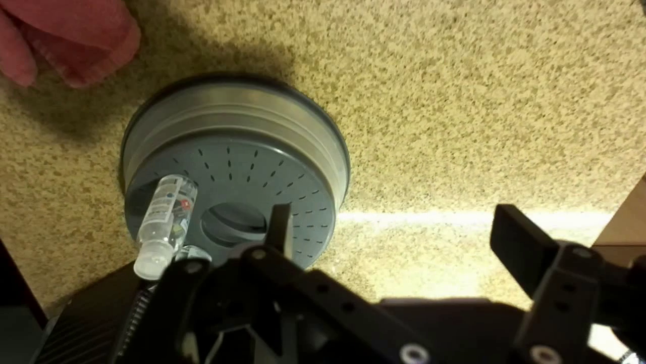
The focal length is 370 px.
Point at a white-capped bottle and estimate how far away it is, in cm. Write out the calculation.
Position in the image: (166, 217)
Endpoints: (142, 222), (186, 233)
Apparent span = √((186 - 142)² + (233 - 222)²) = 45 px
Actual span ≈ 3.4 cm
Distance from the camera = focal length · actual span / apparent span = 370 · 3.4 / 45 = 28.0 cm
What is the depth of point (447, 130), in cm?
43.5
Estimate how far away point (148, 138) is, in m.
0.350
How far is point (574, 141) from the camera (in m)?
0.463
